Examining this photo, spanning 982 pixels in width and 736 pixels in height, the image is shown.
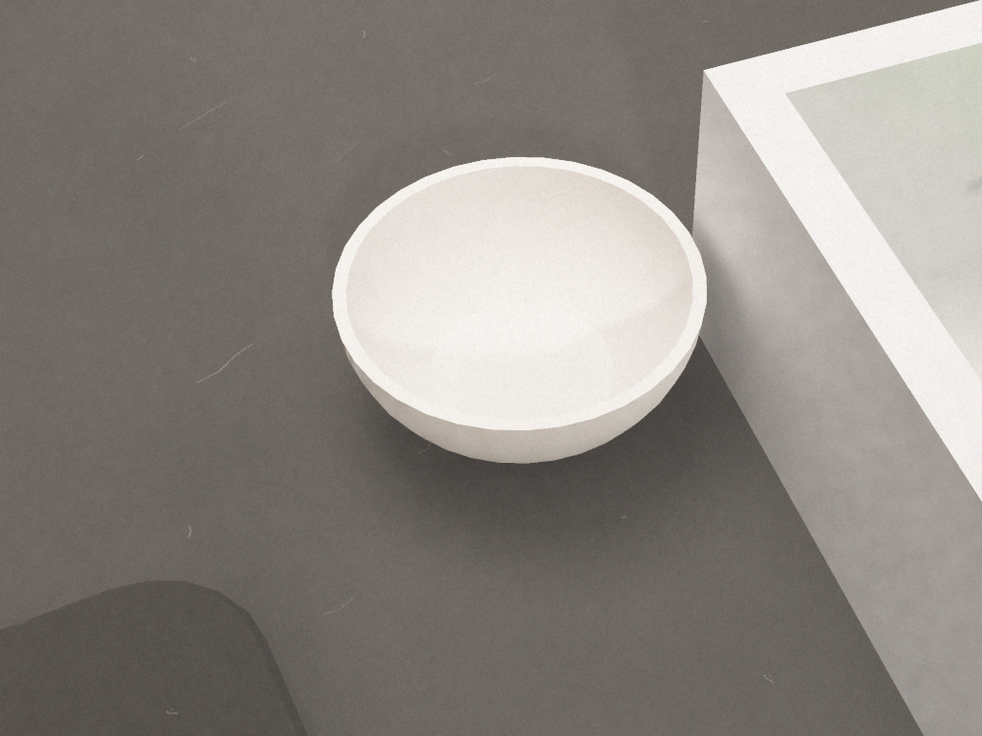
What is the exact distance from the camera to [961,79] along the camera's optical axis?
1.302 ft

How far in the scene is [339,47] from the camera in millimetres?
513

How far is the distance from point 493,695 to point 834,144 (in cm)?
13.7

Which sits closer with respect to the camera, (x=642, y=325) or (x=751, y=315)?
(x=751, y=315)

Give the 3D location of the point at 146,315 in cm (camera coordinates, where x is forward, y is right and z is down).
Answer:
(45.0, -8.3, -1.3)

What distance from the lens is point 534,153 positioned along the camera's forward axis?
1.584ft

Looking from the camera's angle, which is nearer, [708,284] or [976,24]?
[976,24]

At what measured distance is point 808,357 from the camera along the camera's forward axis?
374 millimetres

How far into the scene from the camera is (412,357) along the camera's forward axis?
429 mm

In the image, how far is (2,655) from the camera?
0.376 metres

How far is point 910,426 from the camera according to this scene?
1.095ft

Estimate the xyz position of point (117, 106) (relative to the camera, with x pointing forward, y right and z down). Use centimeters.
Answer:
(50.0, -10.0, -7.0)

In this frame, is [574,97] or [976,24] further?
[574,97]

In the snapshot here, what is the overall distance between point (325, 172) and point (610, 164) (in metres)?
0.073

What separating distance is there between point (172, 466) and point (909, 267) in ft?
0.582

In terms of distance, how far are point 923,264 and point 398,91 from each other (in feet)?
0.490

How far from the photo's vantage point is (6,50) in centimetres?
51.7
